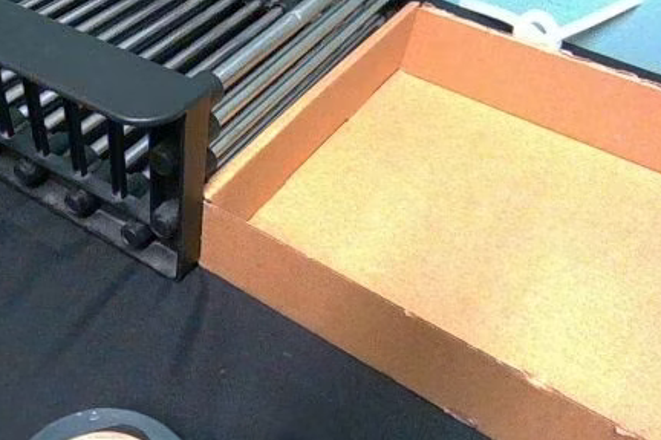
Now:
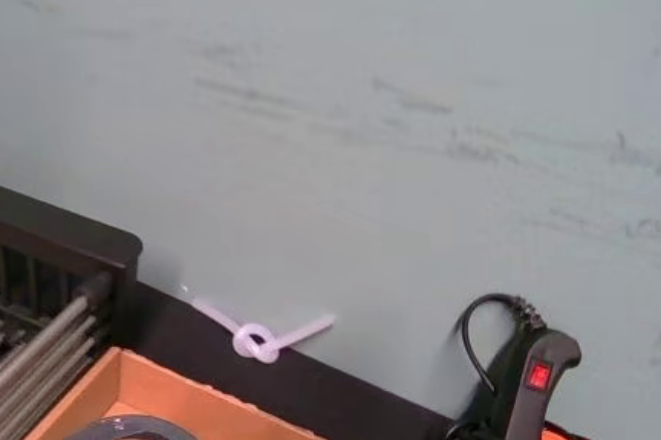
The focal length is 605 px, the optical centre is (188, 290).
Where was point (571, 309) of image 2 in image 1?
out of view
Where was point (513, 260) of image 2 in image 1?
out of view
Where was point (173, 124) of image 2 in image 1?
out of view
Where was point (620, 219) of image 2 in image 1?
out of view
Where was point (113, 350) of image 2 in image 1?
[411, 5]
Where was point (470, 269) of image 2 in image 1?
out of view
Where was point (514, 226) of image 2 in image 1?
out of view
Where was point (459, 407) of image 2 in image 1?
out of view
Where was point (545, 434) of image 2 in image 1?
out of view
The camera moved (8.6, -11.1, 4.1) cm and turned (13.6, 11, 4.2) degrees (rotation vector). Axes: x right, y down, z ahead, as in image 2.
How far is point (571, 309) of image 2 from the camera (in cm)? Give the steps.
Match in image 1: out of view, so can't triangulate
Depth by eye ≈ 29.4 cm
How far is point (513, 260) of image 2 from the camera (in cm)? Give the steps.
Match in image 1: out of view, so can't triangulate
Depth by eye ≈ 29.8 cm
